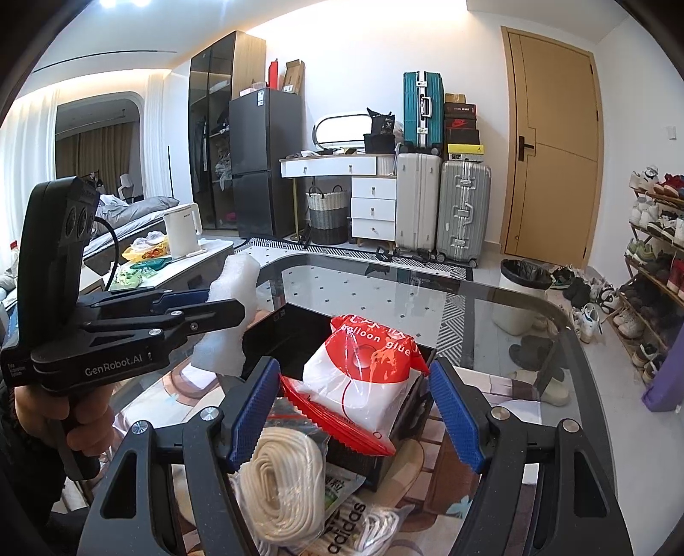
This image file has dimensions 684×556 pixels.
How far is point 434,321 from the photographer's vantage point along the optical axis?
418 mm

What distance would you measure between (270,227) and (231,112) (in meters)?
1.236

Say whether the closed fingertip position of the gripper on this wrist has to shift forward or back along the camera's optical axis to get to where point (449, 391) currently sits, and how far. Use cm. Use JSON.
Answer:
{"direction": "back", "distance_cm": 3.9}

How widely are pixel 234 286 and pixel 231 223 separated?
108.92 inches

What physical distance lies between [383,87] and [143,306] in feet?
7.811

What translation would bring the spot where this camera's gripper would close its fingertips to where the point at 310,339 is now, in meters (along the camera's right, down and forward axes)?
(-0.052, 0.013, 0.163)

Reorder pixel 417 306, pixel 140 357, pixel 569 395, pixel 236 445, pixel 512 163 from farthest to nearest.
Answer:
pixel 512 163 → pixel 417 306 → pixel 569 395 → pixel 140 357 → pixel 236 445

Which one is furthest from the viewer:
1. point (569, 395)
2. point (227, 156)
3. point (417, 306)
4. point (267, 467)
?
point (227, 156)

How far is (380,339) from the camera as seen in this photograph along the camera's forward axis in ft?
0.391

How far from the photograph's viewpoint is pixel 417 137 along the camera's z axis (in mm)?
1529

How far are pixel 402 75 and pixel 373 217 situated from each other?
1.313 m

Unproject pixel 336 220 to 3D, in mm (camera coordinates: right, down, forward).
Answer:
(-150, -607, 2063)

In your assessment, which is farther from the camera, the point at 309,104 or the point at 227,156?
the point at 227,156

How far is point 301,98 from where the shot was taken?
1970 millimetres

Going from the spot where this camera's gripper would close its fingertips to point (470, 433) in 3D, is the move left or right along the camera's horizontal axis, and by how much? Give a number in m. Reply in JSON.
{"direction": "right", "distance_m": 0.035}

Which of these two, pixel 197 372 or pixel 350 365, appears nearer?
pixel 350 365

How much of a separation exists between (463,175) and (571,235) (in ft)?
4.132

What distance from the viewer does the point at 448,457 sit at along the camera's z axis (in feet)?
0.649

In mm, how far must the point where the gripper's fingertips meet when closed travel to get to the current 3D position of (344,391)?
26

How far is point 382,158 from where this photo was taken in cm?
167.4

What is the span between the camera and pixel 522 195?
5.761 ft

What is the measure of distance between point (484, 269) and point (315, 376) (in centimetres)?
187.3

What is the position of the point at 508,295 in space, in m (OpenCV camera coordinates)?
(0.331, -0.001, 0.496)

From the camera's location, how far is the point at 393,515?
0.446ft

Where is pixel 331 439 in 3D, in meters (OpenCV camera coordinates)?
(-0.016, 0.096, 0.156)

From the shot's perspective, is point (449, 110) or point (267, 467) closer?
point (267, 467)

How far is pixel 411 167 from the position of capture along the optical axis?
62.91 inches
